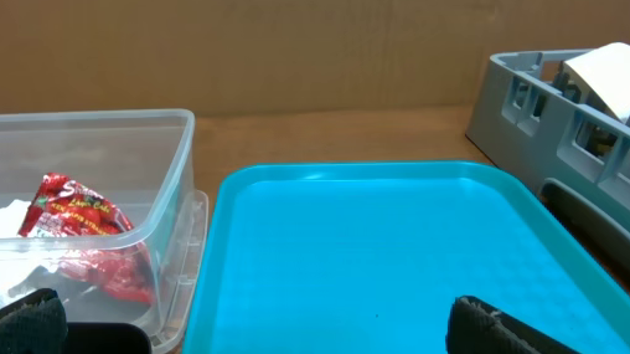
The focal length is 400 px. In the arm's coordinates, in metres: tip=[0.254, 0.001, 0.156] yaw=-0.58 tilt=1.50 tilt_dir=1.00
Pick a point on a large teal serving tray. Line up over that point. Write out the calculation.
Large teal serving tray: at (381, 242)
Spot straight below the gripper: below the picture
Gap right in the picture ≈ 0.103 m
Gap up in the picture ≈ 0.208 m
Picture right, in the arm's axes = (cos(yaw), sin(yaw)) = (cos(-0.58), sin(-0.58)) = (0.836, -0.548)
Picture up, in the arm's axes = (-sin(yaw), cos(yaw)) = (0.548, 0.836)
Move = gap right · picture right + gap up · picture up = 0.103 · (0.836, -0.548) + 0.208 · (0.548, 0.836) = (0.200, 0.117) m
Goal = tip + move = (0.254, 0.001) + (0.200, 0.117) = (0.454, 0.118) m
Distance to move = √(0.200² + 0.117²) = 0.232 m
Lined up before the move (within 0.02 m)? 0.232 ≥ 0.02, so no
